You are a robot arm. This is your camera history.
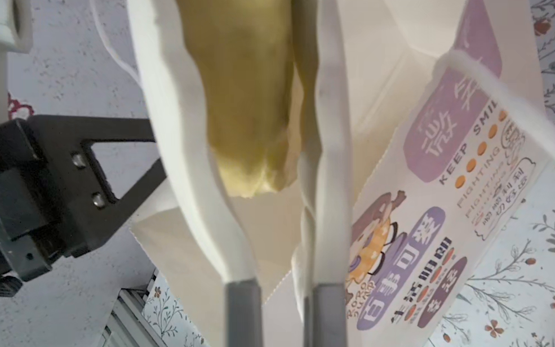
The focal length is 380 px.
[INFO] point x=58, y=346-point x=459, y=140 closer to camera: point x=459, y=140
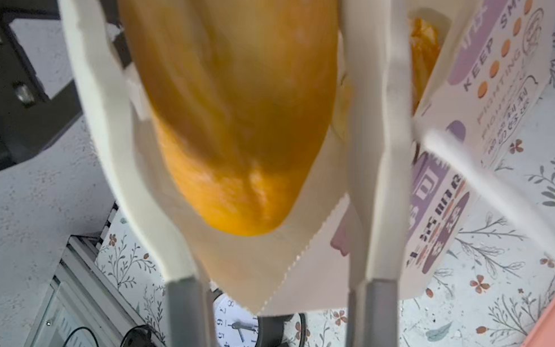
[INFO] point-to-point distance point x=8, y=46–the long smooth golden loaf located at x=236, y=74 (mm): 107
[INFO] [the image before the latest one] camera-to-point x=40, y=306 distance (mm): 592
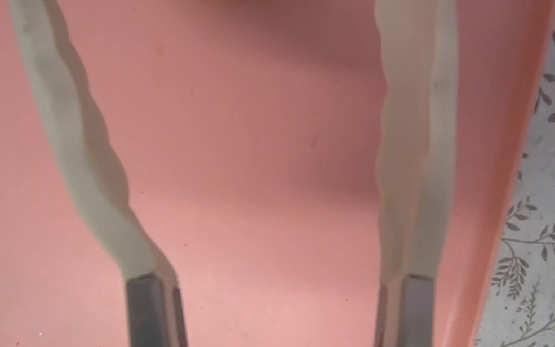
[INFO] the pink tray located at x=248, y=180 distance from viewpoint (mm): 179
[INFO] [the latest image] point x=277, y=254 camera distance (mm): 182
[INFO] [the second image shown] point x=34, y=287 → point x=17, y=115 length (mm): 590
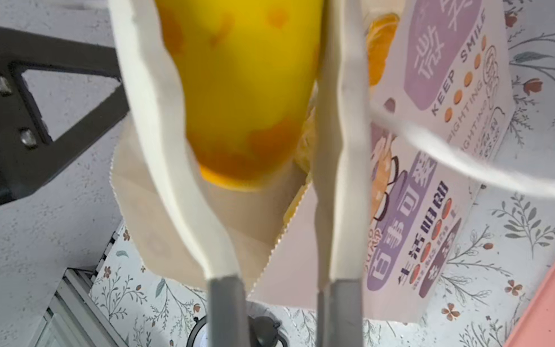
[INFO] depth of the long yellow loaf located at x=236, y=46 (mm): 96
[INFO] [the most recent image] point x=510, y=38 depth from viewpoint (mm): 383
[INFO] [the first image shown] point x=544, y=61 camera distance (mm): 370
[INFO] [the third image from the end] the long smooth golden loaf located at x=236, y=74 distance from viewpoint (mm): 102
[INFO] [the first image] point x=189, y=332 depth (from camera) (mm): 550
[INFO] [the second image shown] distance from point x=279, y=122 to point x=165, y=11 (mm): 37
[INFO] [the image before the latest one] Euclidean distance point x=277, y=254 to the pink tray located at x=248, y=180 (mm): 37
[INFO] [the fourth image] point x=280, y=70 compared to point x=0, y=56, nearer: point x=280, y=70
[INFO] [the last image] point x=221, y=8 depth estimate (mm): 93
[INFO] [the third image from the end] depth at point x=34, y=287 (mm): 616
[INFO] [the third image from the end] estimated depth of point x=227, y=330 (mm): 389
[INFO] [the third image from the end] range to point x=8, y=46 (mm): 153
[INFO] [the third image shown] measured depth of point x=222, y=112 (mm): 177
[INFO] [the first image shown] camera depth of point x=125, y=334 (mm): 638
